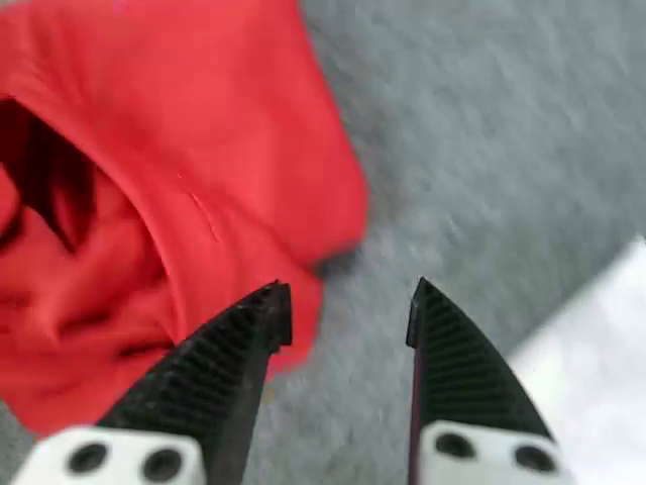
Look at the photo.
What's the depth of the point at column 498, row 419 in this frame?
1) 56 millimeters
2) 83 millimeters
2)

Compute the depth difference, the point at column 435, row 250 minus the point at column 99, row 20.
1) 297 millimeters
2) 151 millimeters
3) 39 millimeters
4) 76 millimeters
3)

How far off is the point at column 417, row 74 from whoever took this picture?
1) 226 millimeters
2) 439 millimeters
1)

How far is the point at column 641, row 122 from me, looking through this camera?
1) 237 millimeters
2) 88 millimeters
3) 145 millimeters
1)

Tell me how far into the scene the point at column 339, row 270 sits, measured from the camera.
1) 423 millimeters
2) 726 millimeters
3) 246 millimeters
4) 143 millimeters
3)

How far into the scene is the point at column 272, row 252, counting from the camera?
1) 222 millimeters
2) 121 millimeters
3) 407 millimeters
1)

